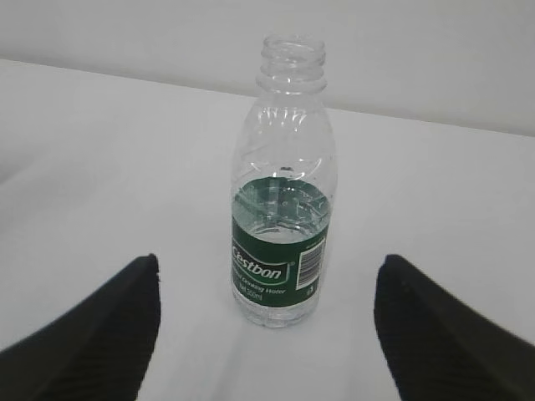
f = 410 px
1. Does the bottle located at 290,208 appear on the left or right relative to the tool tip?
Right
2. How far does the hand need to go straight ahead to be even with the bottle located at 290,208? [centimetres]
8.8 cm
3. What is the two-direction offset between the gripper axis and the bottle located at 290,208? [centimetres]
Right by 1.5 cm, then down by 2.5 cm
